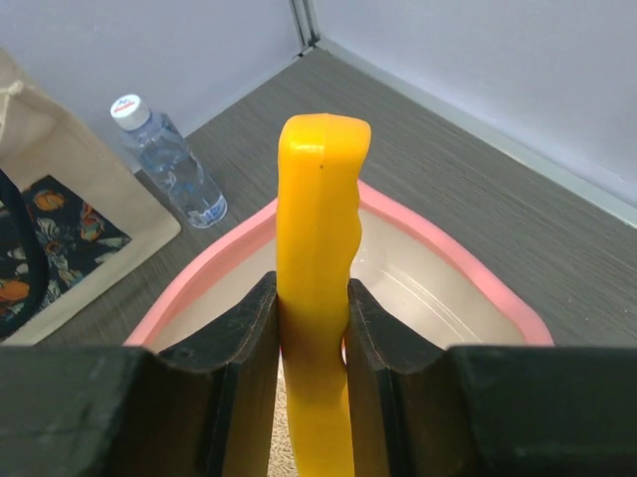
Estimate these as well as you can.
What is the distance between the camera and the spot at <440, 238> (m)?
0.266m

What is the distance between the camera and the spot at <458, 337> (m)?
0.362m

What is the distance between the camera and the spot at <58, 236> (m)?
0.429m

What is the distance between the camera and the spot at <387, 68> (m)?
0.591m

What is the distance between the camera and the spot at <321, 55> (m)?
0.641m

What is the distance between the camera and the spot at <52, 328> (m)?
0.469m

What is the direct line distance between the spot at <58, 236> and the spot at <387, 68> (m)?
0.498m

I want to know how far the spot at <453, 188> is from the camera. In m, please.
0.454m

